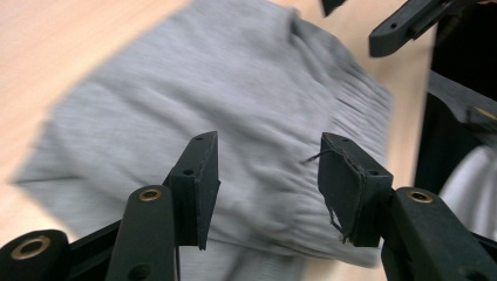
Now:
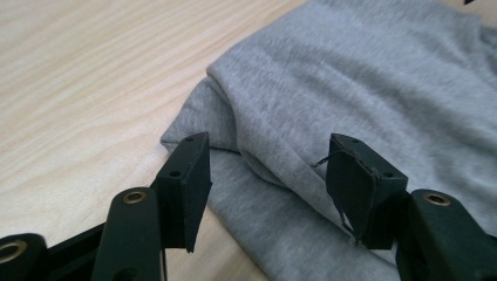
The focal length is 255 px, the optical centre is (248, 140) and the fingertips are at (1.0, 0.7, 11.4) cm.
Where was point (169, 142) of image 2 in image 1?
[24, 182]
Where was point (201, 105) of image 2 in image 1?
[48, 145]
